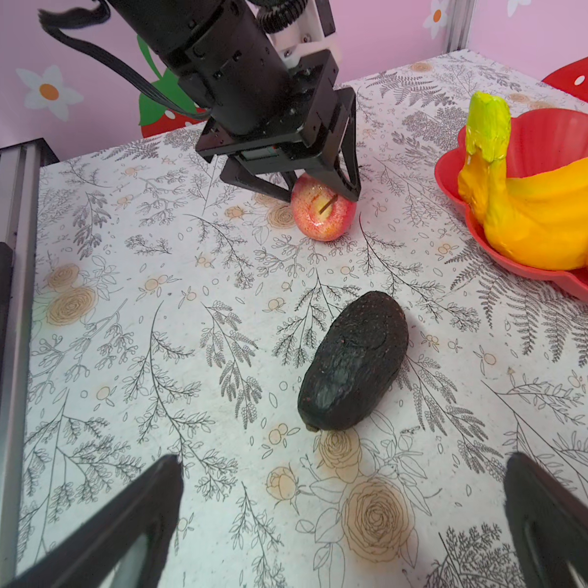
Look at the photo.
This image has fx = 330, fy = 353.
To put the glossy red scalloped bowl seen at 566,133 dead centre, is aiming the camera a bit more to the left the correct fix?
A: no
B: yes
A: no
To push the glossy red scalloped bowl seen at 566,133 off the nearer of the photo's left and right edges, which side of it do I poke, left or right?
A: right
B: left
B: left
